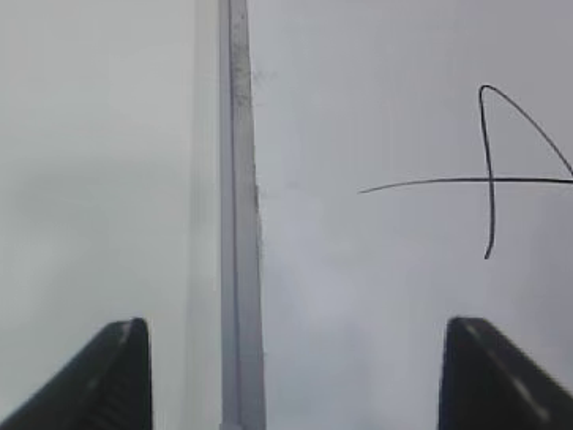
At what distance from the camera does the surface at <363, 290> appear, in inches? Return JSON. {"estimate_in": 14}
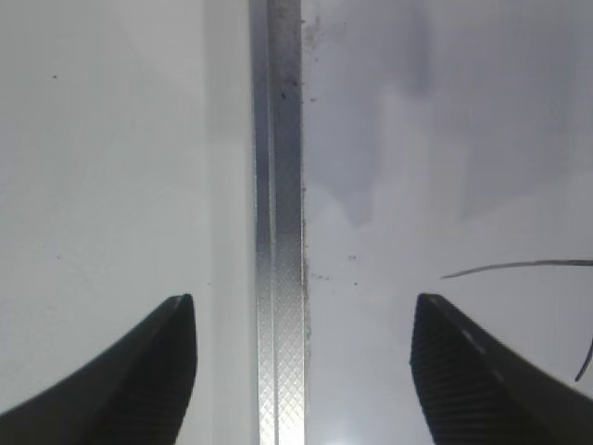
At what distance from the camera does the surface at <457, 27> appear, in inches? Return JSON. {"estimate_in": 6}
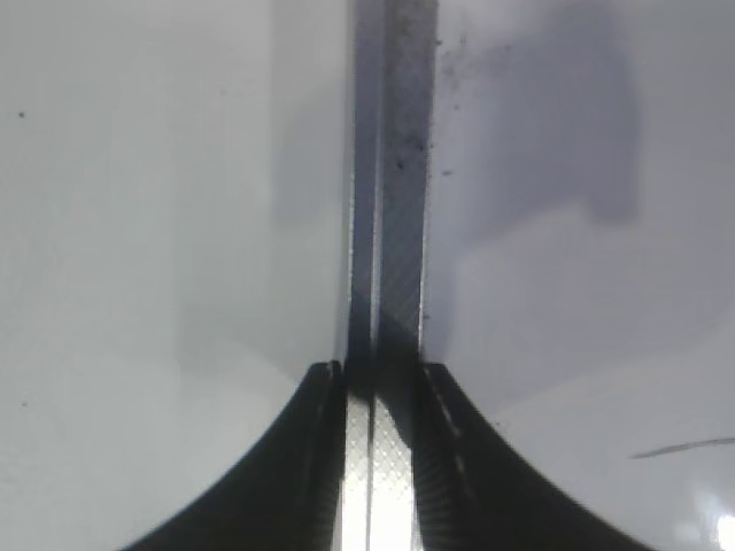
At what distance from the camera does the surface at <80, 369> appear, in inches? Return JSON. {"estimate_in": 5}
